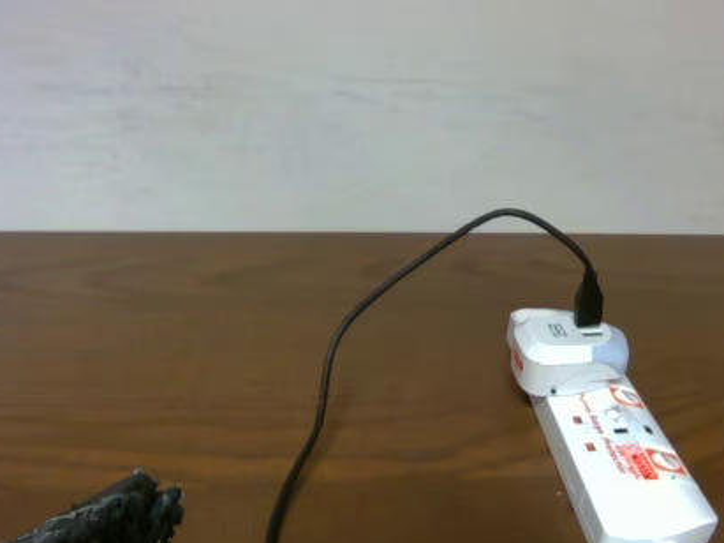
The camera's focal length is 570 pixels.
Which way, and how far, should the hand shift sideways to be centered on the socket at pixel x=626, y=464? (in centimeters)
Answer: 10.2 right
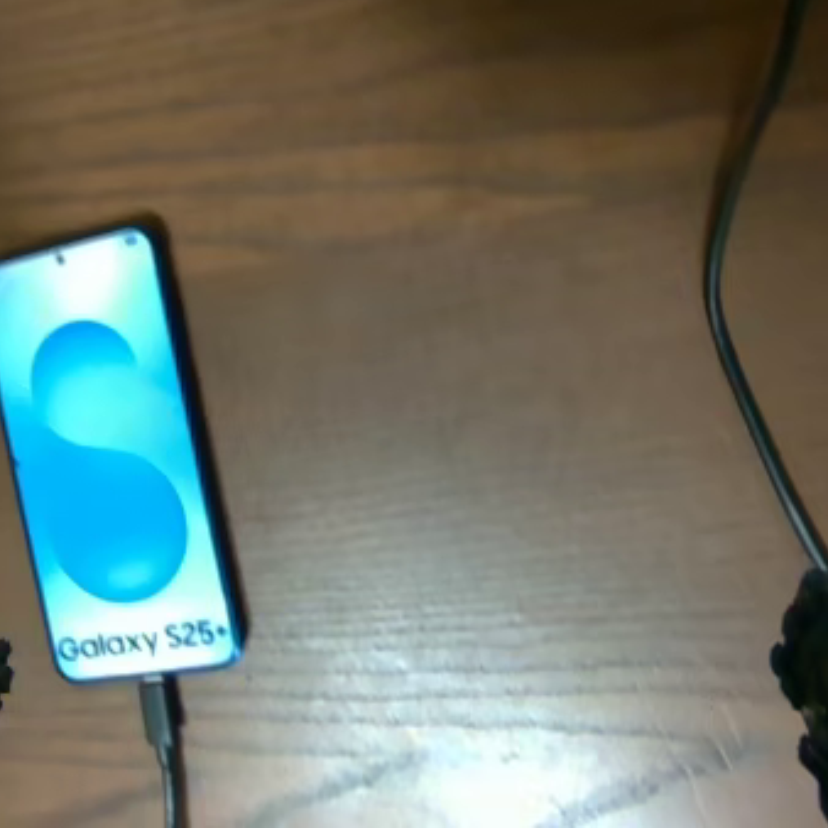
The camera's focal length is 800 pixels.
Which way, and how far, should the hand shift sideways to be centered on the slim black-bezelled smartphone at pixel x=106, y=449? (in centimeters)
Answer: 9.0 left
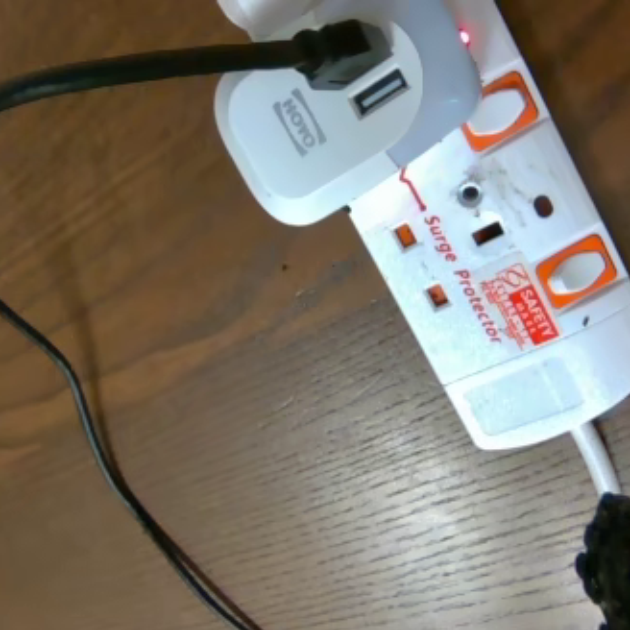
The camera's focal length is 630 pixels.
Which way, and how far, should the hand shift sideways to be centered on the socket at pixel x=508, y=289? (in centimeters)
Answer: 8.1 right
